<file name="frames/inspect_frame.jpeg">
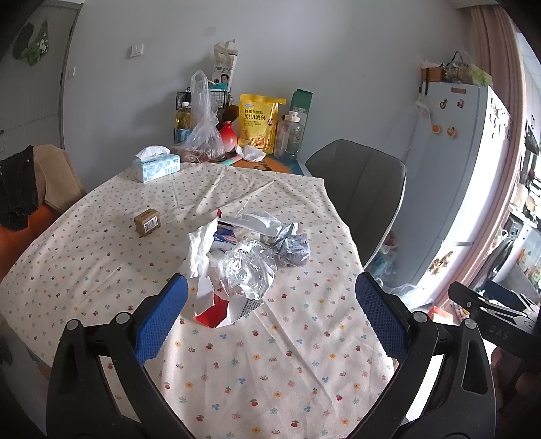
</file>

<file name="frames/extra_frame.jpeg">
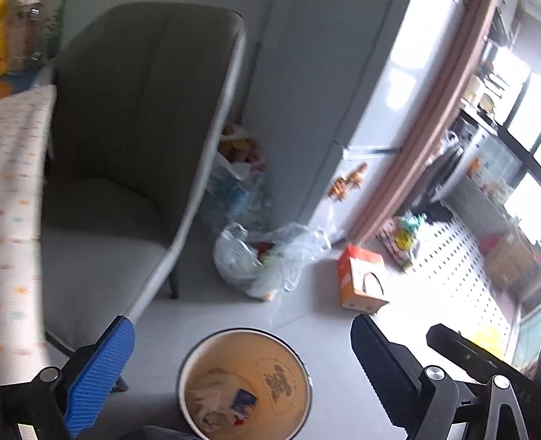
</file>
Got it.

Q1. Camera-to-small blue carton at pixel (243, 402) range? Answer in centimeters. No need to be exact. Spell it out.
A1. fifty-six centimetres

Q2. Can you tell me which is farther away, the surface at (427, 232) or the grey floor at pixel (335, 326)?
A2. the surface at (427, 232)

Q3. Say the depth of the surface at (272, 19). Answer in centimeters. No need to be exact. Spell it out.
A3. eighty-one centimetres

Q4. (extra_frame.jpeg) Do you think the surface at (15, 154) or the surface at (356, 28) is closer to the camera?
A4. the surface at (15, 154)

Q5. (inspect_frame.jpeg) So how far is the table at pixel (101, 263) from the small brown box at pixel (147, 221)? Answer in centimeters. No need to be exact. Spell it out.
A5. twelve centimetres

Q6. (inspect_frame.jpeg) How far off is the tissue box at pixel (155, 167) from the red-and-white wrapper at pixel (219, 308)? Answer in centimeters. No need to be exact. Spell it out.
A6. forty-nine centimetres

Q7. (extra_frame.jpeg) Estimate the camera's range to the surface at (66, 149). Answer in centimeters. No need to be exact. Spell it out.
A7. fifty-three centimetres

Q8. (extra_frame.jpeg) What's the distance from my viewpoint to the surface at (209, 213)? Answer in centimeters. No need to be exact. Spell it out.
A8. one hundred seven centimetres

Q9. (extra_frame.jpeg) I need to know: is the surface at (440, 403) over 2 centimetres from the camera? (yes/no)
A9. yes

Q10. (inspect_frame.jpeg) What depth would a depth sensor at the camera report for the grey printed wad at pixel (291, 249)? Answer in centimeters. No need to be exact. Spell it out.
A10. thirty-one centimetres

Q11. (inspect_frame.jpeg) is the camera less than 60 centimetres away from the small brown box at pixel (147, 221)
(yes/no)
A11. yes

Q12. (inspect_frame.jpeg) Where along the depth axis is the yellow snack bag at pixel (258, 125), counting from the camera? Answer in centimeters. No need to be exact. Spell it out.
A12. eighty-six centimetres

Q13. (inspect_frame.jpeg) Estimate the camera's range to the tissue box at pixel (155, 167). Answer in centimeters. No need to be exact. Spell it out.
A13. fifty-three centimetres

